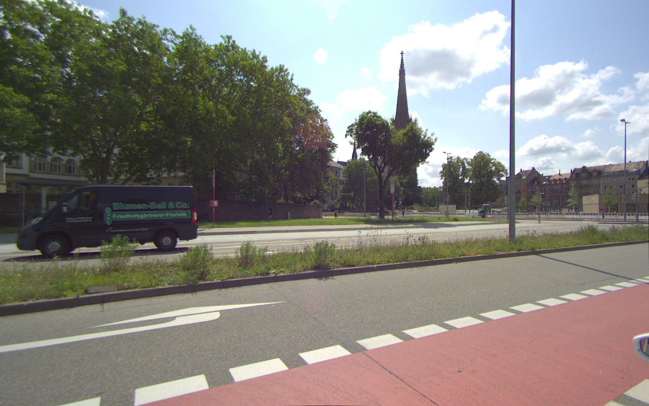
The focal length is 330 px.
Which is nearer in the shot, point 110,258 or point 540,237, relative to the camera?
point 110,258

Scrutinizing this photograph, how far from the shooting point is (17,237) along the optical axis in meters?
14.6

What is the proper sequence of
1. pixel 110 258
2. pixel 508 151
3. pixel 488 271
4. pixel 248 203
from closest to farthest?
pixel 110 258, pixel 488 271, pixel 508 151, pixel 248 203

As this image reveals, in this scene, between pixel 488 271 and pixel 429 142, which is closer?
pixel 488 271

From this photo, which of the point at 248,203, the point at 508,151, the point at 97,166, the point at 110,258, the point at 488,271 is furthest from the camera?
the point at 248,203

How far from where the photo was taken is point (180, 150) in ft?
83.7

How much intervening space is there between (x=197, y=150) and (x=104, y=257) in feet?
79.0

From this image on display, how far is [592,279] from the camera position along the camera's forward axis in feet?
22.2

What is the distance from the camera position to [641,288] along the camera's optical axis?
6.17 meters

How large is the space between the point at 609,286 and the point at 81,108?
86.4ft

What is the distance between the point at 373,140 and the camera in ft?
109

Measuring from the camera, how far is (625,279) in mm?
6862

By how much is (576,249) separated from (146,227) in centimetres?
1444

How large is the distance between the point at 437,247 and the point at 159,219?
29.5 ft

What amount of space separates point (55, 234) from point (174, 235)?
3.25 meters

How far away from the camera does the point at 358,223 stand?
24.8 m

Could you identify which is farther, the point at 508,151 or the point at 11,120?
the point at 11,120

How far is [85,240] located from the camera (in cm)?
1025

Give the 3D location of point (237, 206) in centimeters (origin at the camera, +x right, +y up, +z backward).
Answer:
(-1063, -18, -3962)

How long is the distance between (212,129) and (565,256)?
26.2 meters

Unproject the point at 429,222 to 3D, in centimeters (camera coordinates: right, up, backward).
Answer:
(836, -135, -2710)

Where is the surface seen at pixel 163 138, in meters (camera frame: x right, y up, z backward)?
(-12.49, 4.92, -25.46)

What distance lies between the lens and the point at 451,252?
9.12m
